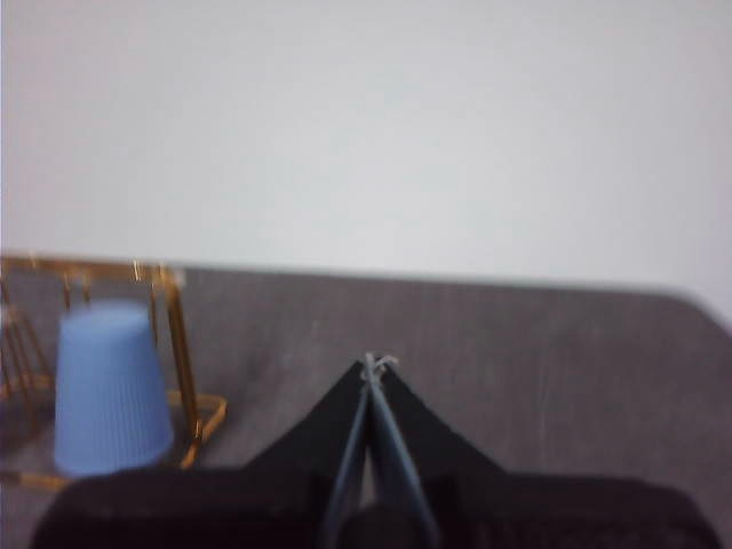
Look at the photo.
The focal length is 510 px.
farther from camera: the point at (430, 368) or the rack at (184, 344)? point at (430, 368)
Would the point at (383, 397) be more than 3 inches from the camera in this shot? Yes.
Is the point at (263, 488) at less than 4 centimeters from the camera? No.
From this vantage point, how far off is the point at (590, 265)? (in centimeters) 79.8
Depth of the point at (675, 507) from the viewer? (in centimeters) 5.5
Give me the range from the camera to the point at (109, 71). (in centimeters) 74.1
